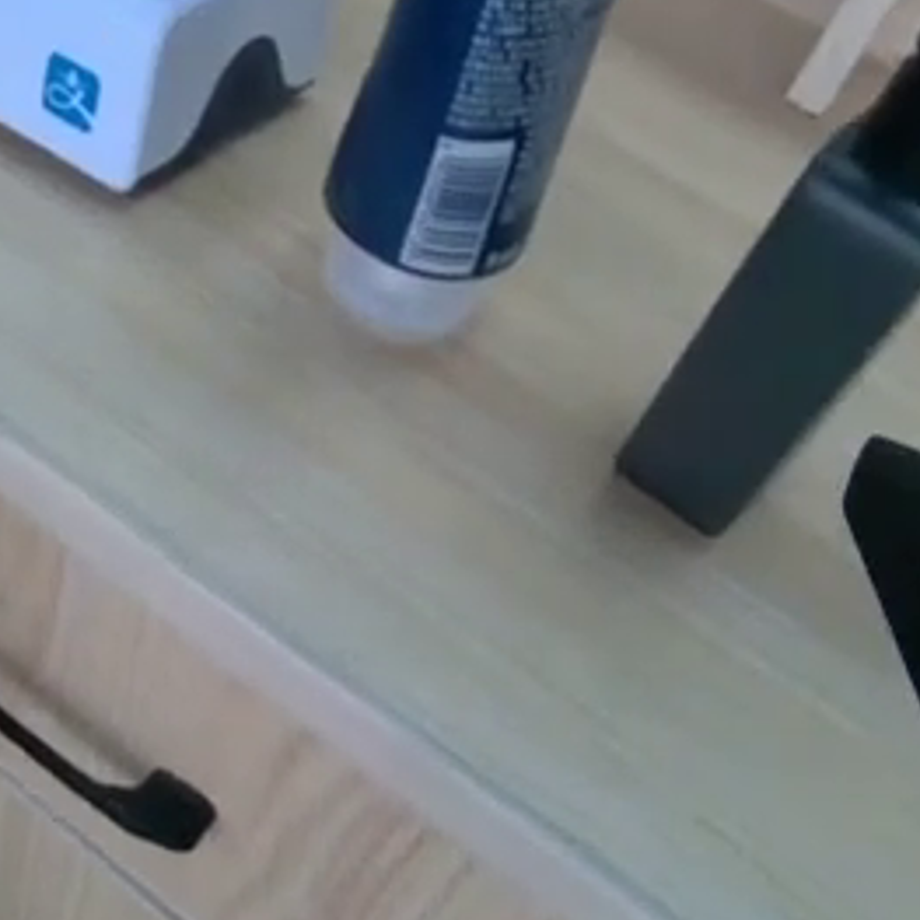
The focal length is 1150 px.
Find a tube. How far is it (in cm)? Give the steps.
Location: (480, 92)
Edge pixels: (373, 66), (563, 135)
Apparent size = √((563 − 373)² + (135 − 66)²) = 202 px
Actual size ≈ 4.9 cm
Distance = focal length × actual size / apparent size = 1150 × 4.9 / 202 = 27.9 cm
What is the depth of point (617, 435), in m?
0.322
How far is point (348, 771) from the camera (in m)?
0.249
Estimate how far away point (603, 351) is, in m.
0.346
